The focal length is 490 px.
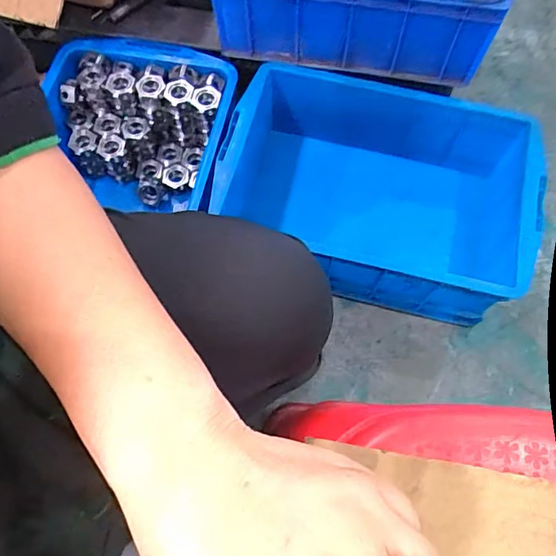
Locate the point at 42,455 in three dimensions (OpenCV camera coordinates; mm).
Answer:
(-147, 111, 305)

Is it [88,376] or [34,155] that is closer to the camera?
[88,376]

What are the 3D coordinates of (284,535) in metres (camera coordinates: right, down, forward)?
(0.002, 0.083, 0.158)

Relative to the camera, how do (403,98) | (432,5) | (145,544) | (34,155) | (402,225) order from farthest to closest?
(402,225), (403,98), (432,5), (34,155), (145,544)

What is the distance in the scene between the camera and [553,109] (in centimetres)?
96.4

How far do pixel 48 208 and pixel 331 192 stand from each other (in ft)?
2.285

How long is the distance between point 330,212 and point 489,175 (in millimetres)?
277

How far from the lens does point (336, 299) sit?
792 millimetres

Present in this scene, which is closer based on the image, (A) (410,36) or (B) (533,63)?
(A) (410,36)

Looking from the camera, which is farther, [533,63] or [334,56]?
[533,63]

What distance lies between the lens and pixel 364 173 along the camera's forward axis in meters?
0.879

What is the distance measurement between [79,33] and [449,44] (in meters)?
0.607

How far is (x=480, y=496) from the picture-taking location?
22.5 cm

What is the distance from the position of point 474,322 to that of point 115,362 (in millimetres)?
678

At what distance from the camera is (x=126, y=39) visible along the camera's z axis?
0.820 metres

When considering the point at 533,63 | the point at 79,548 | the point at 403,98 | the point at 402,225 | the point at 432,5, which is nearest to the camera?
the point at 79,548

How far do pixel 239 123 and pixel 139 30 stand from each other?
0.264 metres

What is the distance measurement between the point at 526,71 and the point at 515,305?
521 millimetres

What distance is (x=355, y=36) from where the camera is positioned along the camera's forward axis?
28.74 inches

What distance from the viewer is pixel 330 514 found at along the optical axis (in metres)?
0.161

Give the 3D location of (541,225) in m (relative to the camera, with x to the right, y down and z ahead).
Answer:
(0.361, -0.072, 0.670)

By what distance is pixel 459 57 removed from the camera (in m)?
0.706

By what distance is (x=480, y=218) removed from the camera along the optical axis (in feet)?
2.641
